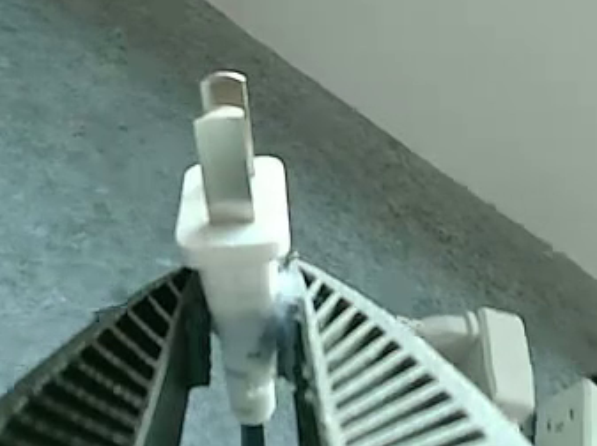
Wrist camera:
Checking the spot at pixel (279, 436) against the spot at pixel (20, 85), the one with less depth is the spot at pixel (279, 436).
Measured from the camera, the farther of the spot at pixel (131, 384) and the spot at pixel (209, 430) is the spot at pixel (209, 430).
Of the spot at pixel (514, 52) and the spot at pixel (32, 397), the more remote from the camera is the spot at pixel (514, 52).
The spot at pixel (151, 207) lies at roughly 32 cm from the camera.
The vector from the spot at pixel (32, 397) to the spot at pixel (514, 52) has a length of 38 cm.
